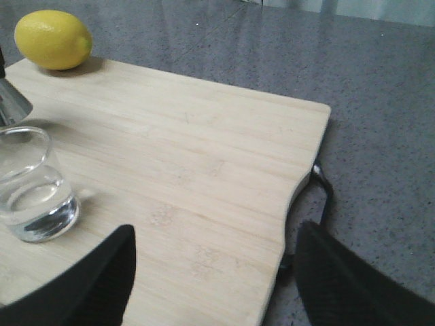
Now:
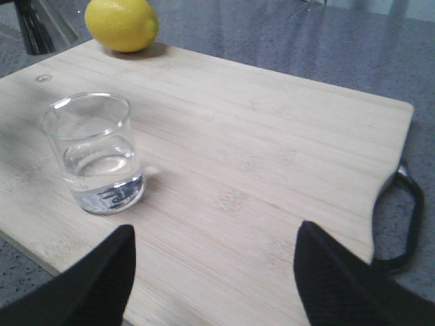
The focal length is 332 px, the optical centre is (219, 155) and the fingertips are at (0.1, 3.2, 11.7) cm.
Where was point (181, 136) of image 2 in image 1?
[116, 155]
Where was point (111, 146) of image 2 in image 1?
[40, 176]
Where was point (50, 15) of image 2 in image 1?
out of view
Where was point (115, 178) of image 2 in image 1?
[46, 208]
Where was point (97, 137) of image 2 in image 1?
[21, 175]
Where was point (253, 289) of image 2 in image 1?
[178, 296]
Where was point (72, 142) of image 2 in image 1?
out of view
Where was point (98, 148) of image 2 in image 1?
[28, 180]
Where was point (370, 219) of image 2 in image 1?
[284, 220]
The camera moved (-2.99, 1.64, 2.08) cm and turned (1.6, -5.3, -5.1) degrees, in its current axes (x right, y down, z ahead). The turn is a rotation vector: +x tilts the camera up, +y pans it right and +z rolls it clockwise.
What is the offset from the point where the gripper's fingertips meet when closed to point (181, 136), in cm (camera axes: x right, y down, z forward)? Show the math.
Match in image 1: (116, 155)
Lens distortion: small
Corrected for the turn = (116, 155) rotated by (-1.6, 5.3, 5.1) degrees = (149, 157)
Disparity in x = 149 − 181 = -32 px
Pixels from centre = 149 − 219 = -70 px
Depth = (focal length × move right − pixels from centre × move ahead) ÷ disparity = (332 × (-2.99) − (-70) × 2.08) ÷ (-32) = (-992.68 − (-145.6)) ÷ (-32) = -847.08 ÷ (-32) = 26.5 cm
Right of the camera = (x − centre x) × depth ÷ focal length = (181 − 219) × 26.5 ÷ 332 = -3.0 cm
Down from the camera = (y − centre y) × depth ÷ focal length = (136 − 155) × 26.5 ÷ 332 = -1.5 cm
Offset = (right, down, depth) − fingertips = (-3.0, -1.5, 26.5) − (0.1, 3.2, 11.7) = (-3.1, -4.7, 14.8) cm
If I closed now, would that point be between the fingertips? no
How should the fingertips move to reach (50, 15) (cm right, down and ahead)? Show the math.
Match in image 1: out of view, so can't triangulate
Depth by eye ≈ 24.6 cm
Right of the camera = (x − centre x) × depth ÷ focal length = (50 − 219) × 24.6 ÷ 332 = -12.5 cm
Down from the camera = (y − centre y) × depth ÷ focal length = (15 − 155) × 24.6 ÷ 332 = -10.4 cm
Offset = (right, down, depth) − fingertips = (-12.5, -10.4, 24.6) − (0.1, 3.2, 11.7) = (-12.6, -13.6, 12.9) cm
If I closed now, would that point be between the fingertips? no
